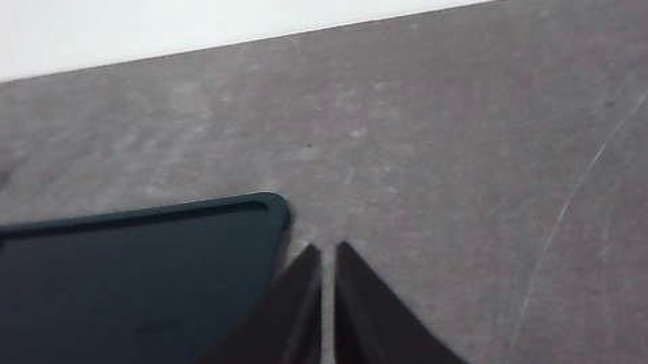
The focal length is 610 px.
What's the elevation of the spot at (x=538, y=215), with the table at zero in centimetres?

0.0 centimeters.

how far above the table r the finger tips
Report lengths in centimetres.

14.4 centimeters.

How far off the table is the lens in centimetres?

22.4 centimeters.

